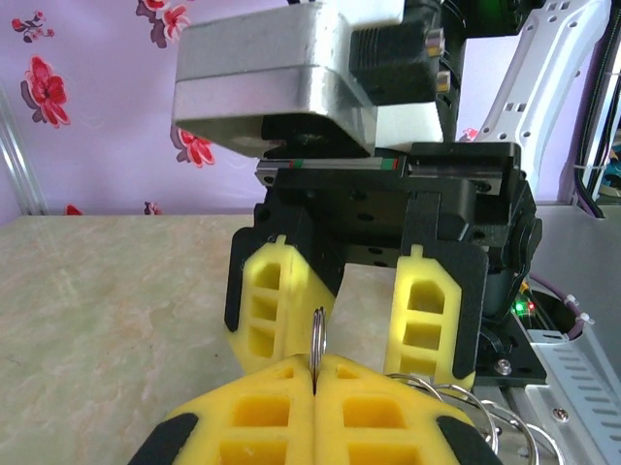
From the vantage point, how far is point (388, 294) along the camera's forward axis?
0.444 meters

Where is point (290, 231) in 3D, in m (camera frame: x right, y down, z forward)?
(-0.007, 0.000, 0.139)

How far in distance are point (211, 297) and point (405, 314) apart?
37.6 cm

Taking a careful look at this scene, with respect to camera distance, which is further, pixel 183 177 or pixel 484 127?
pixel 183 177

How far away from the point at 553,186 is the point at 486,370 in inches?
18.29

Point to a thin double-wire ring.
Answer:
[317, 334]

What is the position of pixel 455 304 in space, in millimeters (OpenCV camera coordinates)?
(43, 21, 112)

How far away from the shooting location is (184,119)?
9.4 cm

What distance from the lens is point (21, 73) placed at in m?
0.668

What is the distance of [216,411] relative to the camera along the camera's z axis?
0.213 ft

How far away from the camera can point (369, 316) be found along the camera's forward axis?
1.347 ft

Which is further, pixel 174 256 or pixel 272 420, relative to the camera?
pixel 174 256

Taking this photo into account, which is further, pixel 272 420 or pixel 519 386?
pixel 519 386

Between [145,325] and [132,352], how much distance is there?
0.042 metres

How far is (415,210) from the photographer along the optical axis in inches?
4.79

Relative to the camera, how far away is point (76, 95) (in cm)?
67.6

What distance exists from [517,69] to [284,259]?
1.087 ft

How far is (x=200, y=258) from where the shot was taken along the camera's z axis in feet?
1.790
